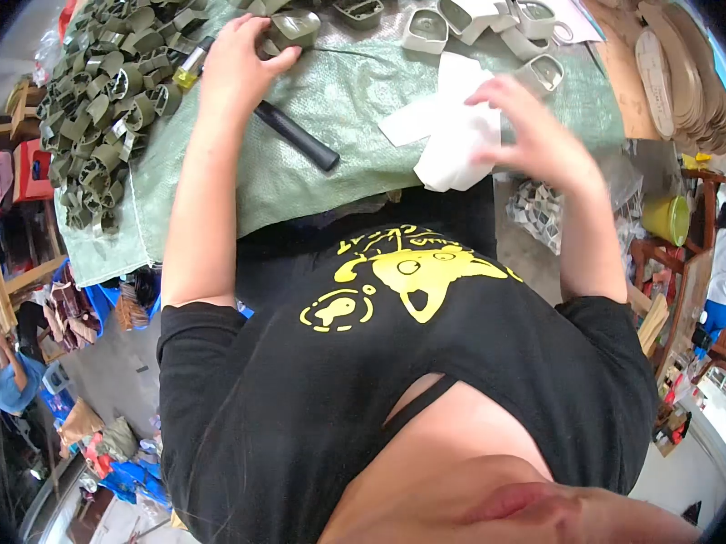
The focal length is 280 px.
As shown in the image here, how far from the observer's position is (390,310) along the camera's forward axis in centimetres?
22.5

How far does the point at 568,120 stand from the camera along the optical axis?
29.1cm

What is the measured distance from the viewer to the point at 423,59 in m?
0.28

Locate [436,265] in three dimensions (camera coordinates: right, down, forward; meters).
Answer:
(0.068, -0.006, 0.252)

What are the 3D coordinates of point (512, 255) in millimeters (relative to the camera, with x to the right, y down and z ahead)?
(701, -80, 1179)

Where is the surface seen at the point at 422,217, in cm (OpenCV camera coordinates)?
(11.8, -10.8, 53.7)

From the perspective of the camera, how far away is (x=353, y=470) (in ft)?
0.47

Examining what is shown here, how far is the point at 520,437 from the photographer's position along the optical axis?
135mm

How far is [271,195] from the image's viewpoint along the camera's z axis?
1.091 ft

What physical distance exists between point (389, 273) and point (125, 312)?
1424 mm

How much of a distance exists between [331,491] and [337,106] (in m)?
0.38

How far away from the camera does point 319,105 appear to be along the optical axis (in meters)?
0.29

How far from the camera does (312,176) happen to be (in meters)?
0.32

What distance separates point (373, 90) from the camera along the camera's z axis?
291 millimetres
